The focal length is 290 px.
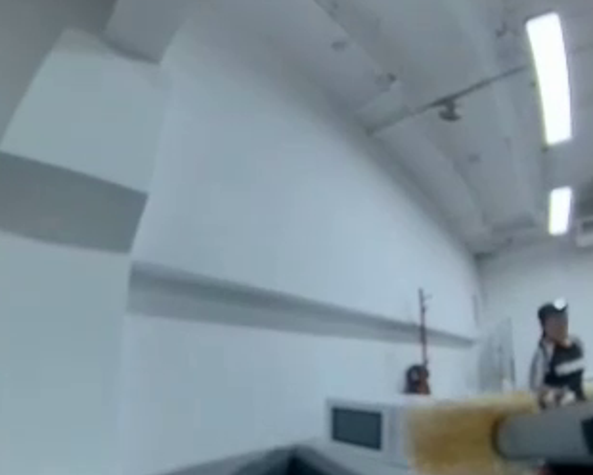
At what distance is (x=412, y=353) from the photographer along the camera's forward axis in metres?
2.39

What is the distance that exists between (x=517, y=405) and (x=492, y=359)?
5.12m

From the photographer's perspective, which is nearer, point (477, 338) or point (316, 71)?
point (316, 71)

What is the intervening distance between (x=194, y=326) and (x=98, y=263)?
46.6cm

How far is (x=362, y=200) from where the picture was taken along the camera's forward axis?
2.05m

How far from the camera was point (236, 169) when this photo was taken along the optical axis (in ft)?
4.14

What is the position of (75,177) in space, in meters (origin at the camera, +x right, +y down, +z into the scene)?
(-0.540, -0.174, 0.622)

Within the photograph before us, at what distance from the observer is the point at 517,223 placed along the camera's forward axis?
12.789 ft

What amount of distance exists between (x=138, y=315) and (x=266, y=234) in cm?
62.7

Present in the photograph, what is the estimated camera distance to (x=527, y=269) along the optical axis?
4039mm

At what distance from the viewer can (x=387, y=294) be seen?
1953mm

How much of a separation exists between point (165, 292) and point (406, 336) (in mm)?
2137

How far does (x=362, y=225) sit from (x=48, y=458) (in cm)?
194.6

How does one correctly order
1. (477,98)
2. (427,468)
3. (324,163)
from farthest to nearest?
(477,98) > (324,163) > (427,468)

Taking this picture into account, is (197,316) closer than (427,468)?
No

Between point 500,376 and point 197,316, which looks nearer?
point 197,316

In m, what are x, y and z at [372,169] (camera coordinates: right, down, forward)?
(0.608, -0.562, 2.353)

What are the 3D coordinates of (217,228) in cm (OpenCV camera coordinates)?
(-30.2, -3.8, 109.1)

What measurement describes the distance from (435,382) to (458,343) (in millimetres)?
1062

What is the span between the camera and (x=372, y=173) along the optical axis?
2317 millimetres

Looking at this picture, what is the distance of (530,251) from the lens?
4091mm

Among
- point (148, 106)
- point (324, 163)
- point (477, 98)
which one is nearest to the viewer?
point (148, 106)

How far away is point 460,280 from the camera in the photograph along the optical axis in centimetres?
361.6
